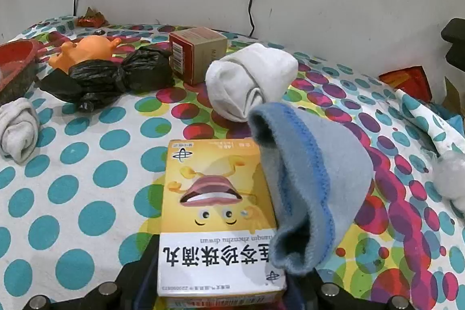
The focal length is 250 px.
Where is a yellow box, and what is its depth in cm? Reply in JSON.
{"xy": [211, 219], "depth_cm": 10.5}
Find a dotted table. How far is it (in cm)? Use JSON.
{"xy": [70, 179], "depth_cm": 15.1}
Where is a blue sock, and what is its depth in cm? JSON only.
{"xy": [316, 187], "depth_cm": 7.2}
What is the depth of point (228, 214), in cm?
10.7
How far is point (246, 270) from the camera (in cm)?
9.1
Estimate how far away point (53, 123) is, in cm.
18.8
